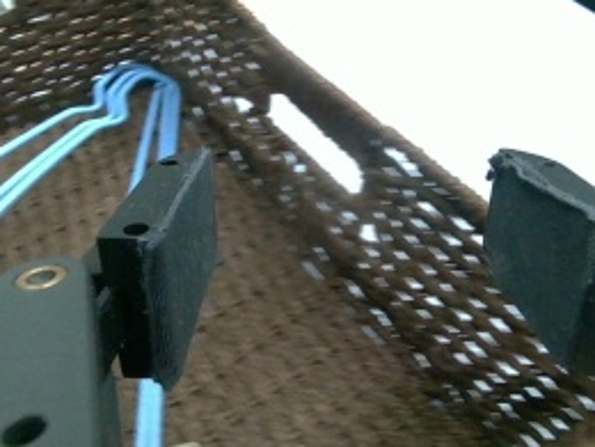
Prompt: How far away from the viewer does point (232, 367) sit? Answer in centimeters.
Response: 25.5 cm.

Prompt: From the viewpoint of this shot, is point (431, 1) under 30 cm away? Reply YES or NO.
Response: NO.

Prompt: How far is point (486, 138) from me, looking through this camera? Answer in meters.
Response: 0.413 m.

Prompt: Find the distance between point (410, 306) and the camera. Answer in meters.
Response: 0.245 m.

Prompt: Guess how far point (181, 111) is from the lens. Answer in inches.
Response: 14.7 in.

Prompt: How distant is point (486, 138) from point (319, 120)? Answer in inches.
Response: 8.6 in.

